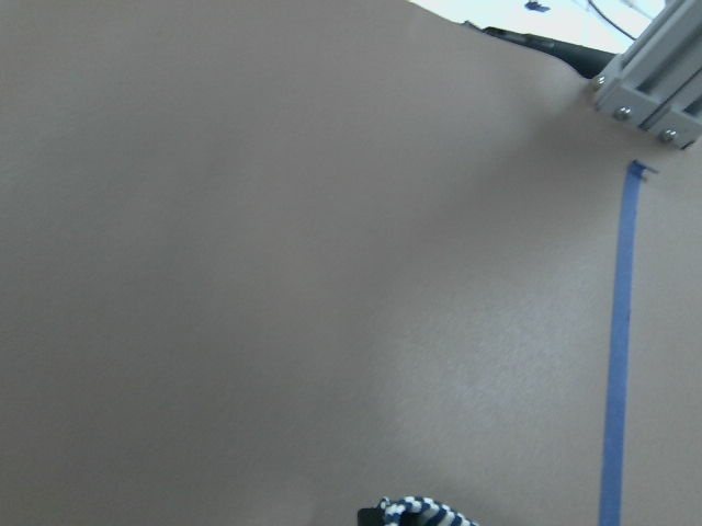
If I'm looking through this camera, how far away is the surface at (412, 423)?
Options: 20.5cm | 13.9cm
20.5cm
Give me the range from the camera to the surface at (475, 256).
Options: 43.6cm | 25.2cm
25.2cm
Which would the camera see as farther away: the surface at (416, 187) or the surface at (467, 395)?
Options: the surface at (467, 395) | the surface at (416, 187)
the surface at (416, 187)
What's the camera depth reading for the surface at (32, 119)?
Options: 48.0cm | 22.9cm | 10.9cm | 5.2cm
22.9cm
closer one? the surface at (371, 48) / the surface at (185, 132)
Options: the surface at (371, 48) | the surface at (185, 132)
the surface at (185, 132)
